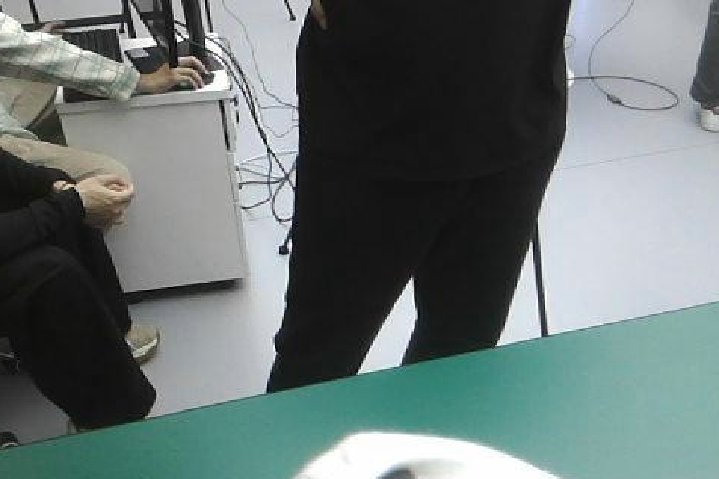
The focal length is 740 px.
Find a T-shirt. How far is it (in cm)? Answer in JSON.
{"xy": [422, 89], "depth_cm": 83.1}
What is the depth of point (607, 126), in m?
2.955
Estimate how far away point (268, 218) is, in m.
2.633
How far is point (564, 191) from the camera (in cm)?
259.9
